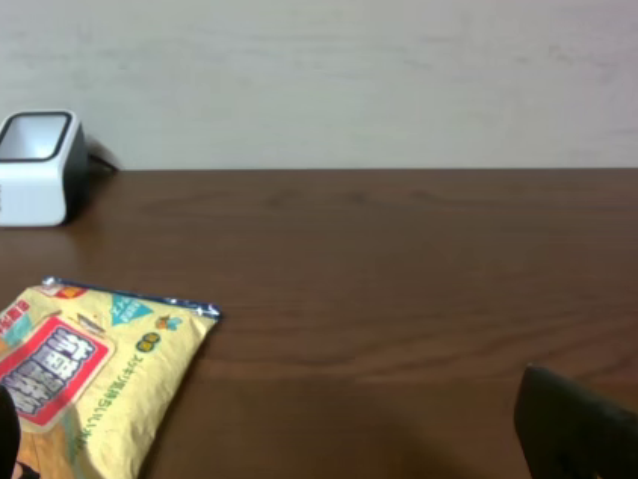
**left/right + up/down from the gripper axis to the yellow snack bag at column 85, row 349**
Left 10.2 cm, down 10.8 cm.

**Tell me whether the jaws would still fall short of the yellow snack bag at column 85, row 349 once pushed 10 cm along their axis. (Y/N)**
Y.

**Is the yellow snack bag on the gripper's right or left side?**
left

